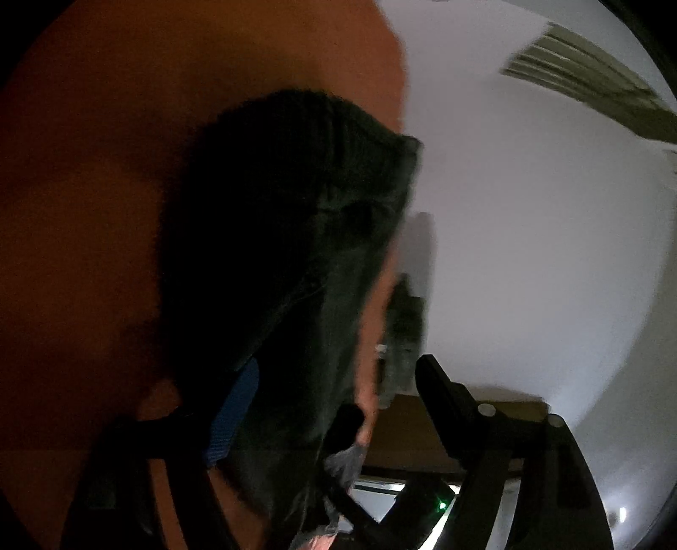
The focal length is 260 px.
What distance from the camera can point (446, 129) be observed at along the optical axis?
29.36 inches

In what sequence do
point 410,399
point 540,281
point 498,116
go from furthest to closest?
point 410,399 → point 540,281 → point 498,116

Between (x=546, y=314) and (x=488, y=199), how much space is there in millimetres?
639

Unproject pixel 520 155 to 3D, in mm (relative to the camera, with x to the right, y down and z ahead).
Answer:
(662, -464, 680)

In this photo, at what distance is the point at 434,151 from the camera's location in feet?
2.654

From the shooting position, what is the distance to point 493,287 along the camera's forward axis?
97.9 centimetres

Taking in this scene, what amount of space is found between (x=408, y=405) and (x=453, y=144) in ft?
4.377

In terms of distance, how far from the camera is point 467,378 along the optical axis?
4.116 feet

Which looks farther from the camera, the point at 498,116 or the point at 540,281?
the point at 540,281

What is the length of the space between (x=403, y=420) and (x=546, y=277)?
1041 millimetres

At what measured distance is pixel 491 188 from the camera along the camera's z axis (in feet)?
2.616

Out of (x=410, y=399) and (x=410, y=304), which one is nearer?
(x=410, y=304)

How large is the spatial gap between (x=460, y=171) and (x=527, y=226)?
0.353m

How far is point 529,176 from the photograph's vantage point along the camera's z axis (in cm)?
70.7

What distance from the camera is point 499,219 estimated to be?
2.755 feet

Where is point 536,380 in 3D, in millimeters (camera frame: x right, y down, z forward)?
(1165, 571, 1109)

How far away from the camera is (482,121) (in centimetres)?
67.5
